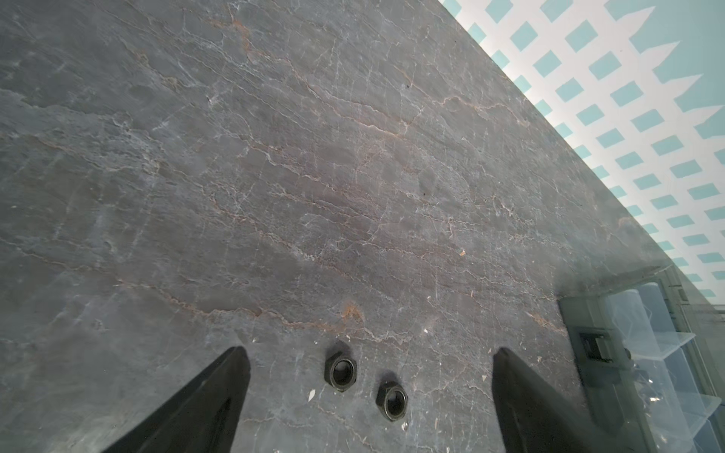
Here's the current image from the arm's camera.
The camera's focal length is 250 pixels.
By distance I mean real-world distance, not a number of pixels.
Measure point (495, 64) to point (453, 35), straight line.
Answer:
about 9.2cm
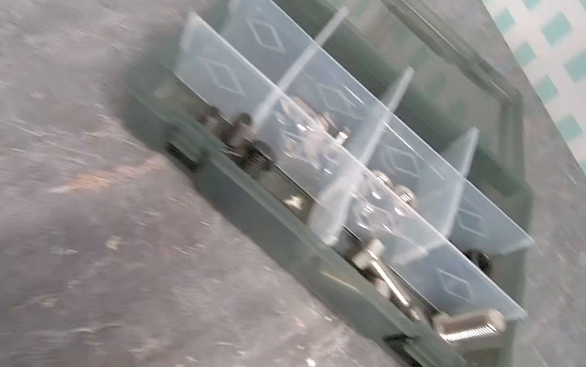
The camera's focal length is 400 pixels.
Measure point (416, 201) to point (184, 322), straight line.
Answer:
about 21.8cm
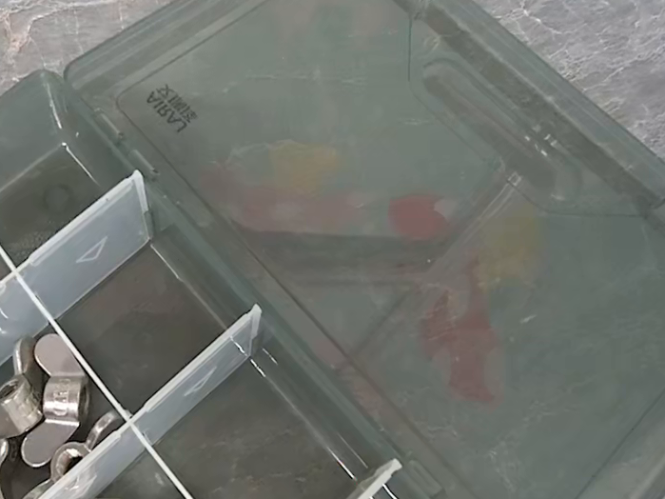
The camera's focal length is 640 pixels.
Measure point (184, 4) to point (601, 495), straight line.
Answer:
about 29.6cm
